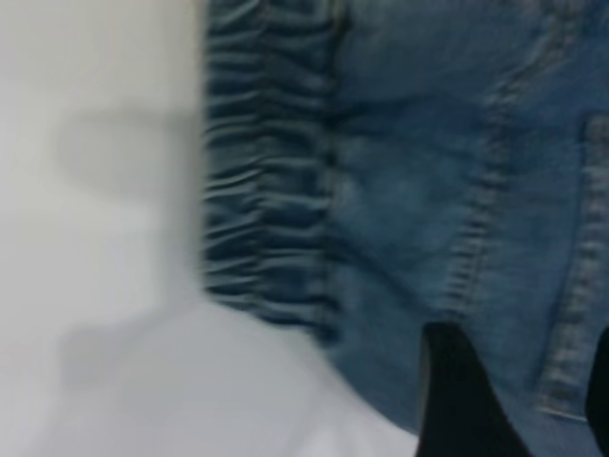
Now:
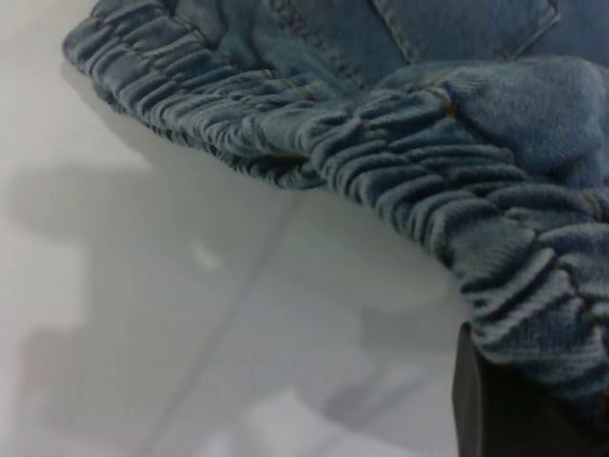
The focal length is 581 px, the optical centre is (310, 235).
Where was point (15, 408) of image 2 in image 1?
out of view
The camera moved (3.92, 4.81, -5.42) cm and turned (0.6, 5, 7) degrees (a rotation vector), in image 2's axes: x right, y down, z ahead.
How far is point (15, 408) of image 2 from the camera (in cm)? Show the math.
In image 1: out of view, so can't triangulate
Depth by eye ≈ 25.1 cm
